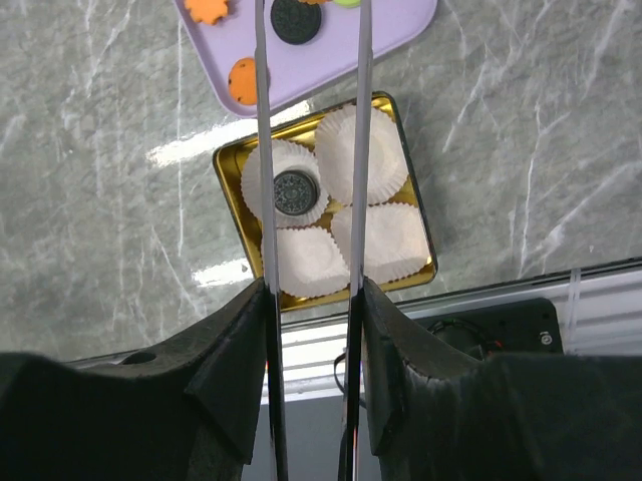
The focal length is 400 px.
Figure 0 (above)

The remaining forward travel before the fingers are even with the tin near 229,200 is 18 cm.
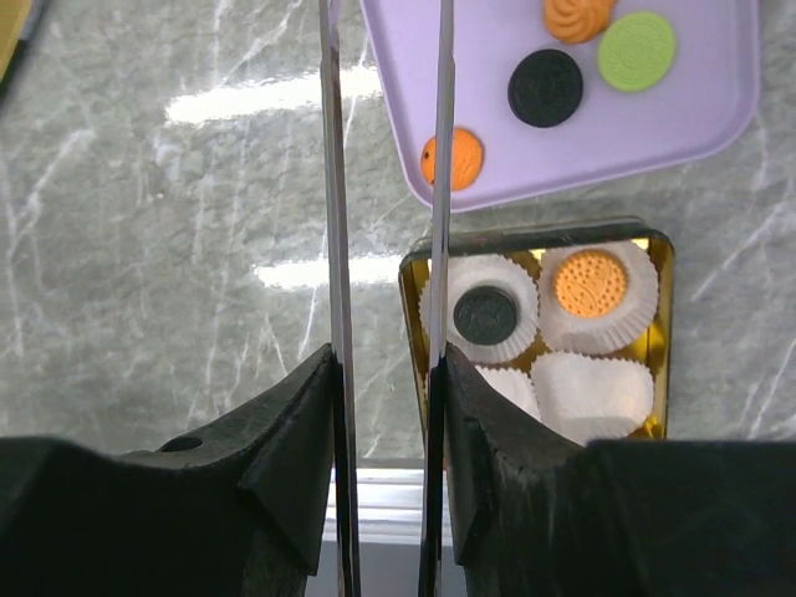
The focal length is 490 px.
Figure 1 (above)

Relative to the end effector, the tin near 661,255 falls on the right.
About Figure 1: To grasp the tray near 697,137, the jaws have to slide right.
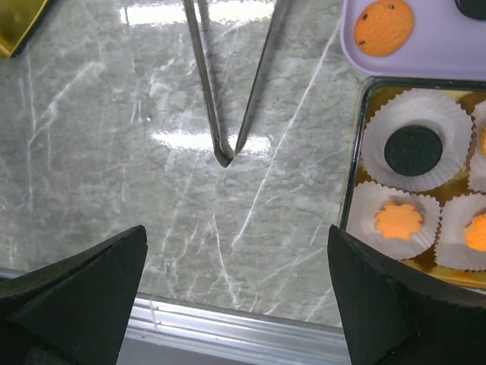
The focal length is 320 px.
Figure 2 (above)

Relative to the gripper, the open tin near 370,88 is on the right.
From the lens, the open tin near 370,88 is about 24 cm away.
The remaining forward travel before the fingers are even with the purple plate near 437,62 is 17 cm.
